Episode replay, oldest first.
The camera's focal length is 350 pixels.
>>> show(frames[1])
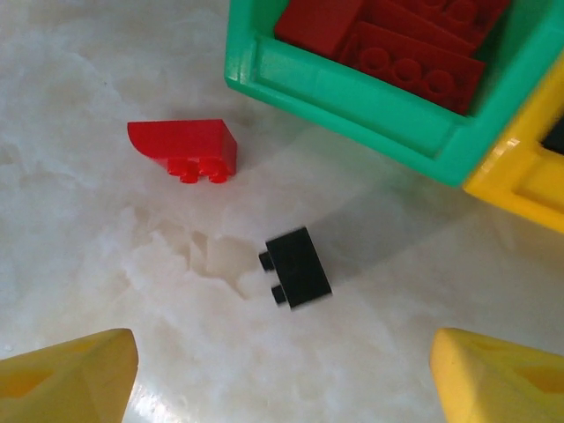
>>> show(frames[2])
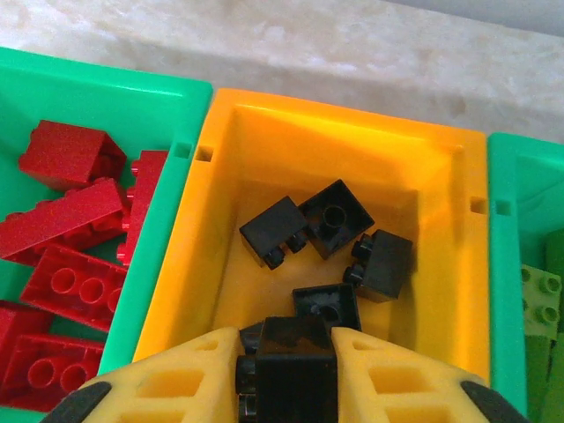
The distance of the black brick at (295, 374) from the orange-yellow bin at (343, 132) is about 10.7 centimetres.
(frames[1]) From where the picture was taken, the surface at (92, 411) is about 7.3 centimetres away.
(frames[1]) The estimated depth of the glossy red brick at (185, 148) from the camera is 16.3 centimetres.
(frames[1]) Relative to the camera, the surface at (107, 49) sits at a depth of 21.2 centimetres.
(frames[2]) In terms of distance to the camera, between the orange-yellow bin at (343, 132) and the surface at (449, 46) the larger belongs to the surface at (449, 46).
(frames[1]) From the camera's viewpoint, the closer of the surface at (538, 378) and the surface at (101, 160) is the surface at (538, 378).
